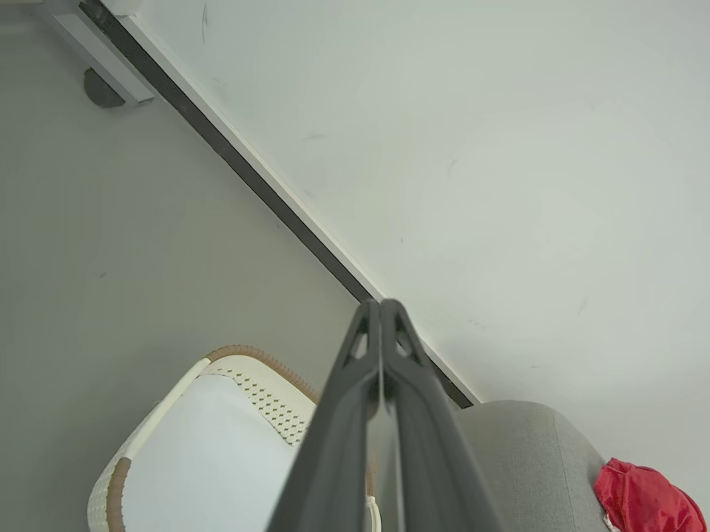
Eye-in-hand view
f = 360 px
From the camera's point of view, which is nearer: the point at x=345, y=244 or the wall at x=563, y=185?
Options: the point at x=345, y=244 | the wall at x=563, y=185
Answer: the wall at x=563, y=185
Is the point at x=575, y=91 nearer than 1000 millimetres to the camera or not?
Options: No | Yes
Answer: Yes
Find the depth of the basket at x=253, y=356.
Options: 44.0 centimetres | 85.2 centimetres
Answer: 44.0 centimetres
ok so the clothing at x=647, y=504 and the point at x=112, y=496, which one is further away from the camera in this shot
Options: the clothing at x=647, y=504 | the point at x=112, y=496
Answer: the clothing at x=647, y=504
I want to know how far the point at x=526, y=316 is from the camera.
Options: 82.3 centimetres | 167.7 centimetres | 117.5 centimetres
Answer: 82.3 centimetres
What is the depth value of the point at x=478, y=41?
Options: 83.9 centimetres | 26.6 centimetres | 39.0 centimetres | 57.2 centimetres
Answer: 57.2 centimetres
